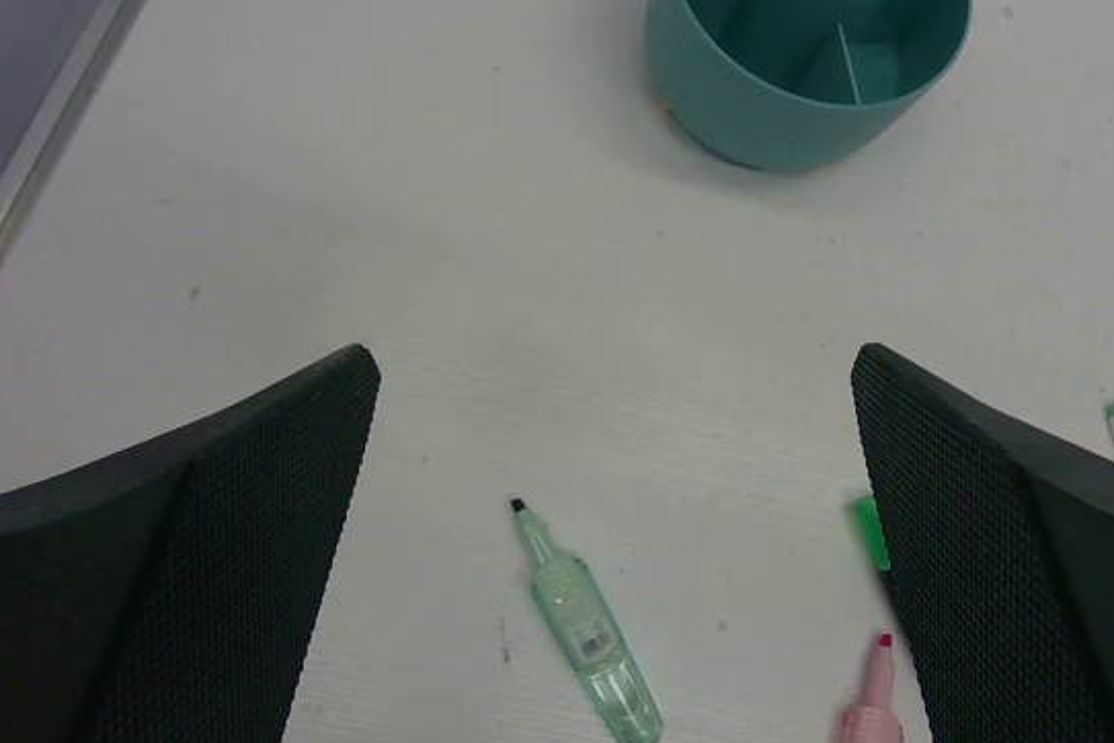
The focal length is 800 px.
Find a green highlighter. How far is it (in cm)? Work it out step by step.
Location: (565, 590)
Edges: (556, 637), (608, 610)
Size in pixels = sqrt((608 - 556)^2 + (637 - 610)^2) = 59 px
Physical size ≈ 2.5 cm
Depth = focal length * physical size / size in pixels = 800 * 2.5 / 59 = 33.9 cm
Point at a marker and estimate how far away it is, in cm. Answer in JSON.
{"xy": [879, 721], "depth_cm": 35.4}
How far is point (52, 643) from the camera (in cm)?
6.8
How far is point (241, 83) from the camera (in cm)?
39.9
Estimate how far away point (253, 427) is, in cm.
10.2
